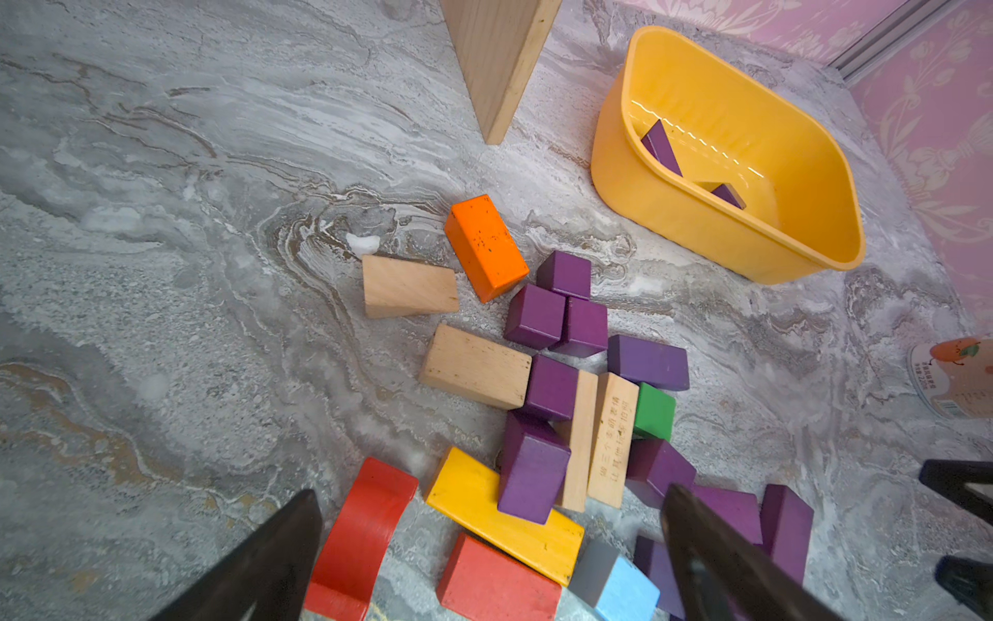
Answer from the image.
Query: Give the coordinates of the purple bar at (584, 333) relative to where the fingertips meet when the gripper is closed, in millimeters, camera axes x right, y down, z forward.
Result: (60, -33, 133)
